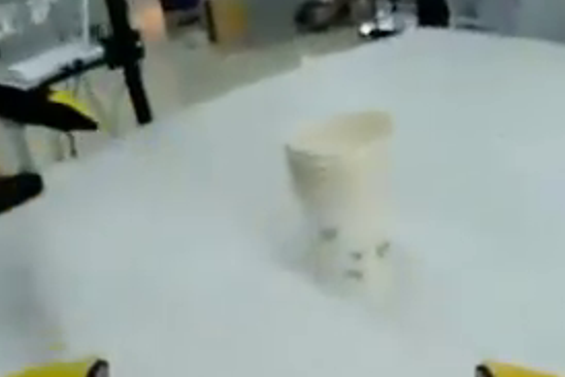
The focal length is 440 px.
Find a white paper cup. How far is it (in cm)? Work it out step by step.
Position in the image: (343, 266)
Endpoints: (340, 116), (340, 287)
Size in pixels = 287 - 116 = 171 px
True size: about 12.5 cm
Depth = focal length * true size / size in pixels = 440 * 12.5 / 171 = 32.2 cm
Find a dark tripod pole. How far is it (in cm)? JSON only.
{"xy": [124, 46], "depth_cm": 78.9}
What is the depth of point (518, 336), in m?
0.236
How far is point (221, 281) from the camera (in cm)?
33.8
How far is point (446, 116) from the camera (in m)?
0.566
